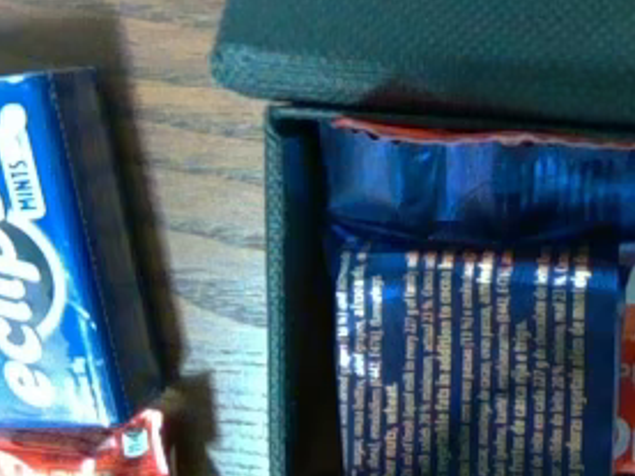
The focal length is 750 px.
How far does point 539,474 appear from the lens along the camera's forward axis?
77mm

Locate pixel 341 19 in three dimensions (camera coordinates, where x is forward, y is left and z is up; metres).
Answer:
(0.075, -0.003, 0.021)

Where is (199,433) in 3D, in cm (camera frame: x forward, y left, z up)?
(19.5, 2.8, -4.9)

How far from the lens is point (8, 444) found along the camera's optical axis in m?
0.194

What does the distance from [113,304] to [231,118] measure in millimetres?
49

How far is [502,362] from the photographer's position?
7.8 centimetres

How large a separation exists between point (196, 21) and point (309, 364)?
10.3cm

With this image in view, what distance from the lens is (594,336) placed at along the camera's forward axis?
75 millimetres

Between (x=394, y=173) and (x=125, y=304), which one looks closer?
(x=394, y=173)

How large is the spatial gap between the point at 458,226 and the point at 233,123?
0.098 meters

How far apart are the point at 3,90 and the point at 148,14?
0.108 feet

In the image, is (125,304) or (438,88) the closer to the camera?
(438,88)

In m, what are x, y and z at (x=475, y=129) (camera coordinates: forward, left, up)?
(0.075, -0.016, 0.011)

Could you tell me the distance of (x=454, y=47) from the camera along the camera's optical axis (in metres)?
0.070

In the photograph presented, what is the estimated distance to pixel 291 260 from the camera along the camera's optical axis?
84 mm

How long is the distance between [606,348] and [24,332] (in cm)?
13.8

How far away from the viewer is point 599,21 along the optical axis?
2.60 inches

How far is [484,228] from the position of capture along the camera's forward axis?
8.2 centimetres

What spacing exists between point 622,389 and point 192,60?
118 millimetres

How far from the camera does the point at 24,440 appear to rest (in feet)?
0.635

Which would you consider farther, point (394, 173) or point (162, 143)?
point (162, 143)
